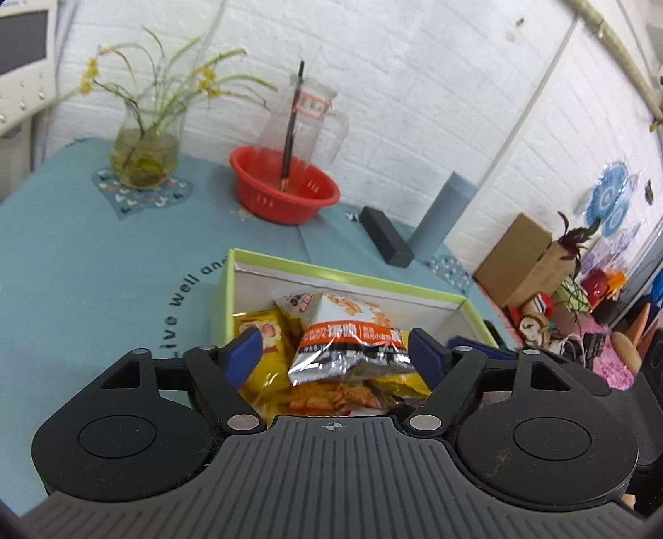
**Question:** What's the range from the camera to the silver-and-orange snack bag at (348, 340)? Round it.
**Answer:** 20cm.

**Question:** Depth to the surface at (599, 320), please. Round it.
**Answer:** 138cm.

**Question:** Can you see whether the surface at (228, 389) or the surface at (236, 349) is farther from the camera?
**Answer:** The surface at (236, 349).

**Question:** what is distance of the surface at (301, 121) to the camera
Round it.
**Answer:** 43cm.

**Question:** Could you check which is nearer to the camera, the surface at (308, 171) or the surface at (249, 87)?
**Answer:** The surface at (249, 87).

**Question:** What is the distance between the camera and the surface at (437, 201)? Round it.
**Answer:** 56cm.

